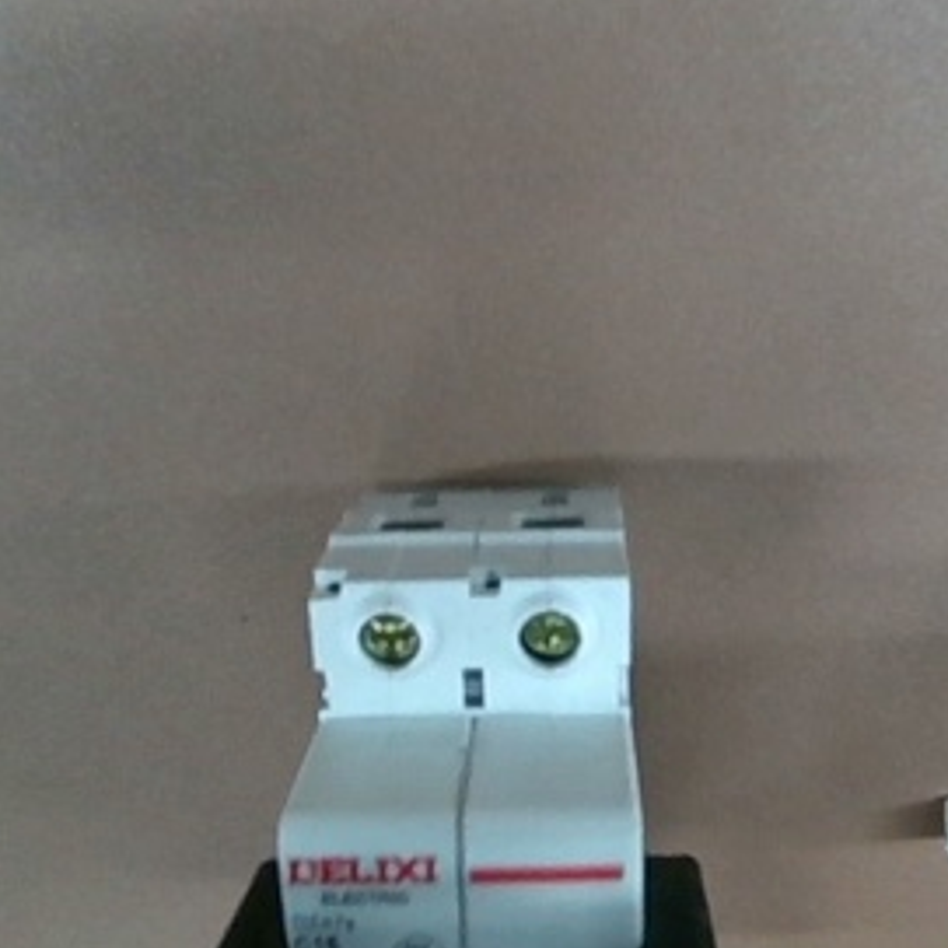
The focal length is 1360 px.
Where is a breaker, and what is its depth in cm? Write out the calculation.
Location: (460, 841)
Opposite edges: (281, 865), (641, 865)
Size in the image = 641 - 281 = 360 px
Real size: about 3.6 cm
Distance from the camera = focal length * real size / size in the image = 1360 * 3.6 / 360 = 13.6 cm
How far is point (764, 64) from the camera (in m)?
0.17
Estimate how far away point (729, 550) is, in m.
0.19
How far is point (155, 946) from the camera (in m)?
0.22
